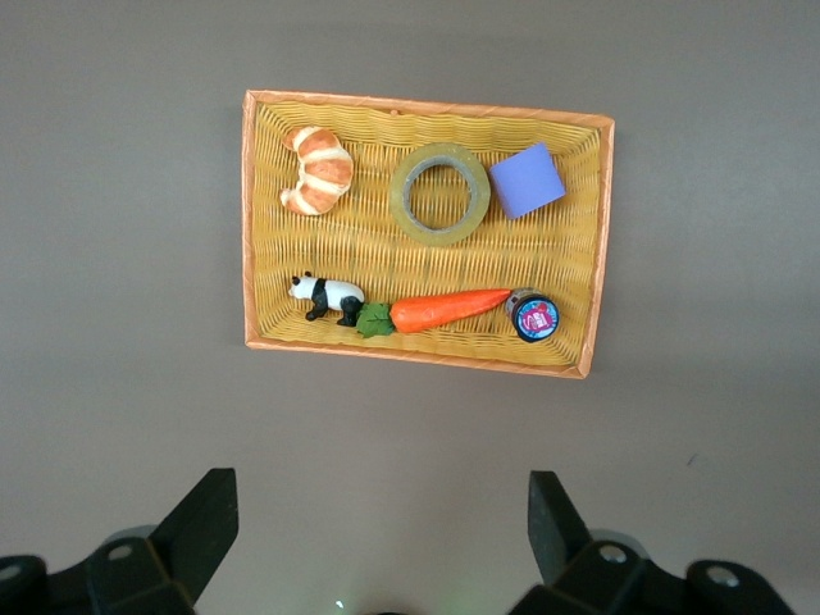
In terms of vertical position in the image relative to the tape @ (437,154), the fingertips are further down.
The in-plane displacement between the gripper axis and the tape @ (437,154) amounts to 0.04 m right and 0.20 m up.
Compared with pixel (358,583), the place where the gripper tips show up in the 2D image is higher.
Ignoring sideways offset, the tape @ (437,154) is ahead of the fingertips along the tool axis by 0.39 m.
